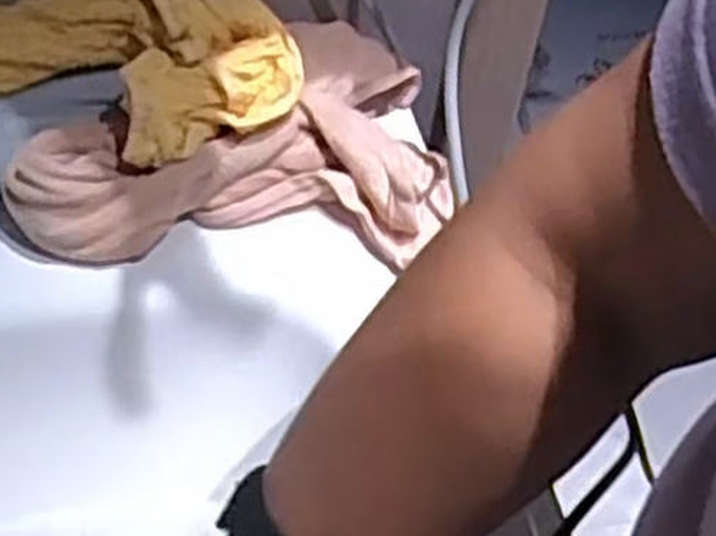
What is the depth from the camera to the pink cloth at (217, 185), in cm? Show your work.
Edges: (1, 187), (454, 196)
Real size parallel to the image plane ~ 25.8 cm
Size in pixels = sqrt((454 - 1)**2 + (196 - 187)**2) = 453 px
Focal length ~ 1080 px
Depth = focal length * real size / size in pixels = 1080 * 25.8 / 453 = 61.5 cm
